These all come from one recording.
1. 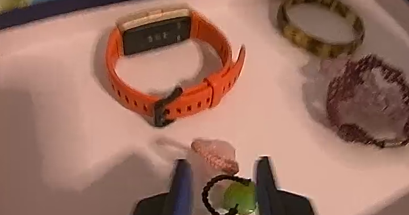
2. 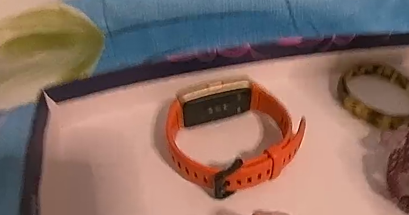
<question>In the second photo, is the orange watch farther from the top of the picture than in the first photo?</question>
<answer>Yes</answer>
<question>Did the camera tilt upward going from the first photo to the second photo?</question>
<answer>Yes</answer>
